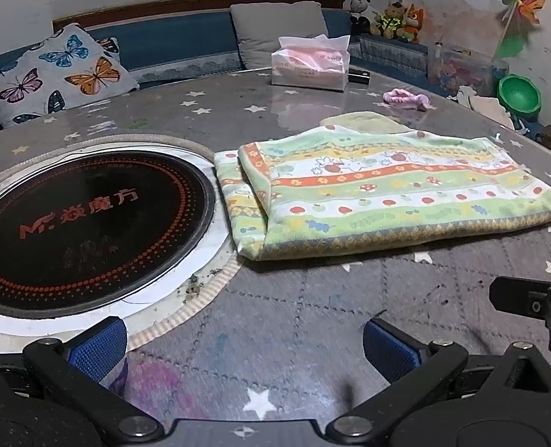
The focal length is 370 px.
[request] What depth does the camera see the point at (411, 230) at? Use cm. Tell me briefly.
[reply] The point at (411, 230) sits 23.8 cm from the camera.
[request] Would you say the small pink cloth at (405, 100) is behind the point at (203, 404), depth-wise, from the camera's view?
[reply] yes
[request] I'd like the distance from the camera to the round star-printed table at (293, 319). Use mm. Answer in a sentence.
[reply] The distance from the camera to the round star-printed table at (293, 319) is 199 mm.
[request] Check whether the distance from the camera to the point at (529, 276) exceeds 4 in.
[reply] yes
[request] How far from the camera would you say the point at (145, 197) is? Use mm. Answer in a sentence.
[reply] Relative to the camera, the point at (145, 197) sits at a depth of 303 mm.
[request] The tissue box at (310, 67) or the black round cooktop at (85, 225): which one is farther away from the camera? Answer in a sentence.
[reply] Between the tissue box at (310, 67) and the black round cooktop at (85, 225), the object deeper in the scene is the tissue box.
